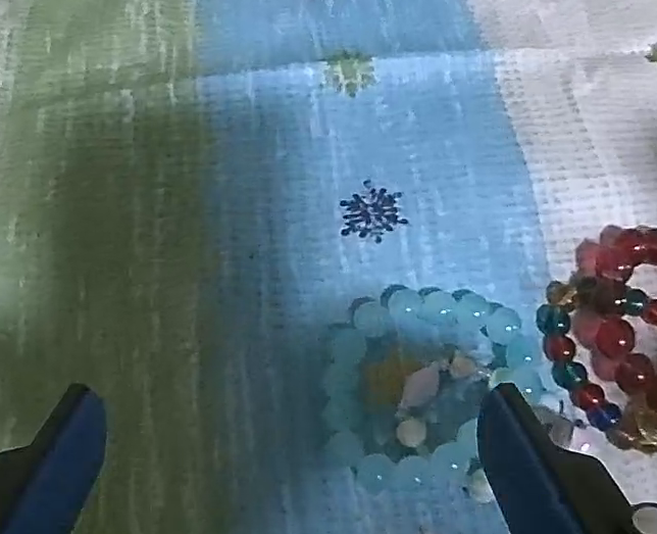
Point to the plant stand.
I can't spot any plant stand.
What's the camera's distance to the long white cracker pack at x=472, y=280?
I don't see any long white cracker pack in this image.
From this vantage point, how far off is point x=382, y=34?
In this image, the depth of point x=382, y=34 is roughly 24.3 centimetres.
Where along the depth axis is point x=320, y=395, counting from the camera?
The z-distance from the camera to point x=320, y=395 is 18.9 centimetres.
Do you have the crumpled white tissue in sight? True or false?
False
